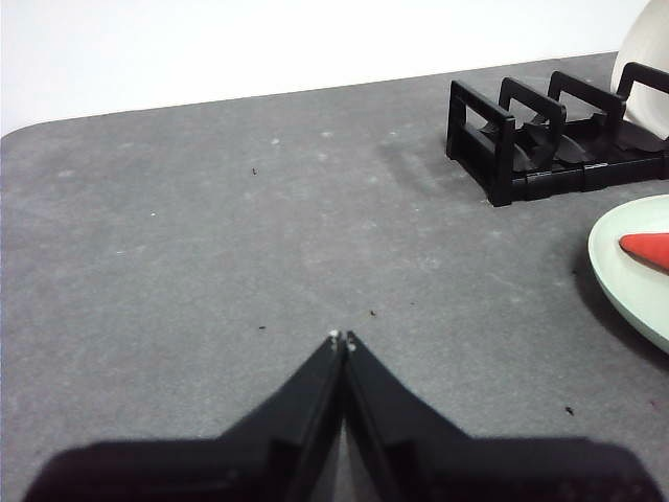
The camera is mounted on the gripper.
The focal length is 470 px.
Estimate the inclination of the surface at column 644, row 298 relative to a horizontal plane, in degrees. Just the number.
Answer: 1
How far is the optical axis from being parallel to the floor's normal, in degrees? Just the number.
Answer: 55
